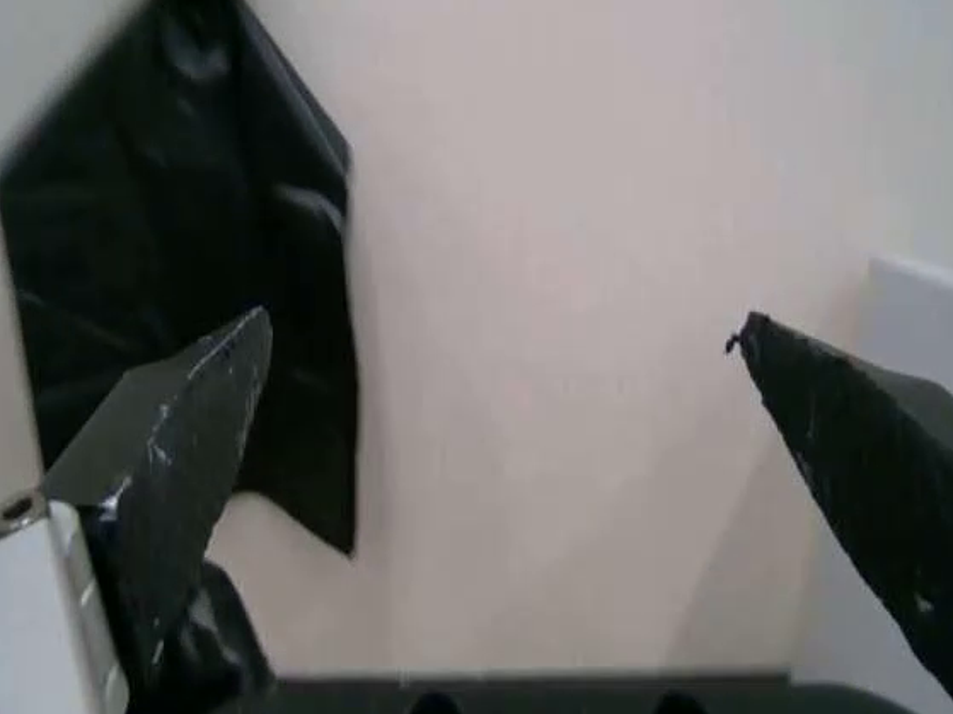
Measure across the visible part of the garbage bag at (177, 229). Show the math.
True size ≈ 25.6 cm
Opposite edges: (4, 236), (344, 223)
Size in pixels = sqrt((344 - 4)^2 + (236 - 223)^2) = 340 px
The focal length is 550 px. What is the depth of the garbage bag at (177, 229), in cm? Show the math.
Depth = focal length * true size / size in pixels = 550 * 25.6 / 340 = 41.4 cm
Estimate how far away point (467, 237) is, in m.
0.49
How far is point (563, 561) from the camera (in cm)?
55.7
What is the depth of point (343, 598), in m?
0.56
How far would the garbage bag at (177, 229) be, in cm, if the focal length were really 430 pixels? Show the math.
Depth = focal length * true size / size in pixels = 430 * 25.6 / 340 = 32.4 cm
